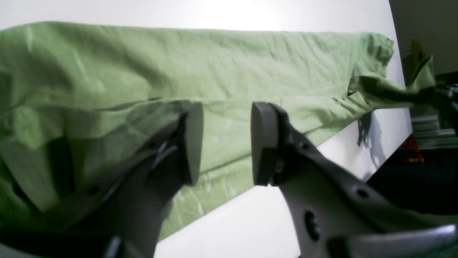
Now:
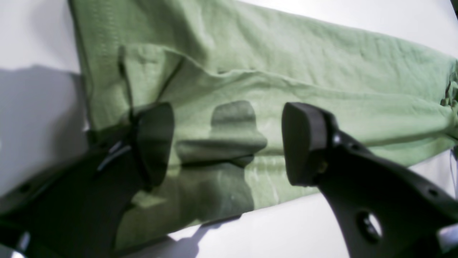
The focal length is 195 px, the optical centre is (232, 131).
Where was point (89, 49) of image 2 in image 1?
out of view
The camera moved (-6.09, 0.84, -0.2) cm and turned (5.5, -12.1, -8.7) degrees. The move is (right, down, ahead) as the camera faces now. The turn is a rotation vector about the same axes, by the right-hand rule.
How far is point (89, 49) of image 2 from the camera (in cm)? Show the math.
In image 1: out of view, so can't triangulate
Depth ≈ 10.0 cm
